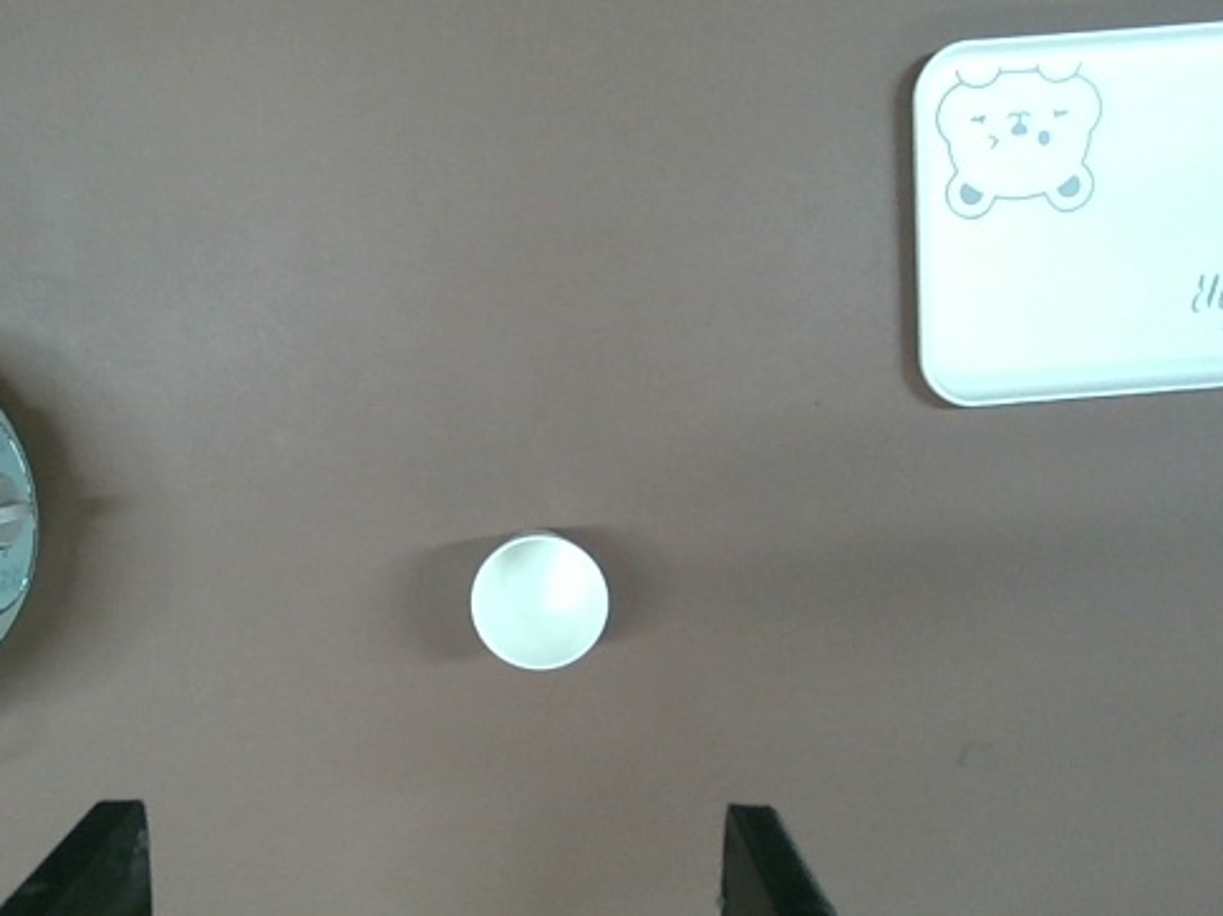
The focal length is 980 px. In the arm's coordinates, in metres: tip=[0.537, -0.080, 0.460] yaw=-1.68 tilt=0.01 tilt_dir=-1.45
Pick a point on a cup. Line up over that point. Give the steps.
Cup: at (535, 589)
Going straight down, the gripper lands at: (477, 522)
Gap right in the image ≈ 0.034 m
Gap up in the image ≈ -0.033 m
Image right, in the arm's axes = (cos(yaw), sin(yaw)) = (cos(-1.68), sin(-1.68)) = (-0.109, -0.994)
Image up, in the arm's axes = (-sin(yaw), cos(yaw)) = (0.994, -0.109)
Move = gap right × image right + gap up × image up = 0.034 × (-0.109, -0.994) + (-0.033) × (0.994, -0.109) = (-0.037, -0.030) m
New position = tip + move = (0.537, -0.080) + (-0.037, -0.030) = (0.500, -0.110) m
Distance to move = √((-0.037)² + (-0.030)²) = 0.048 m
Lined up before the move (within 0.02 m)? 0.048 ≥ 0.02, so no
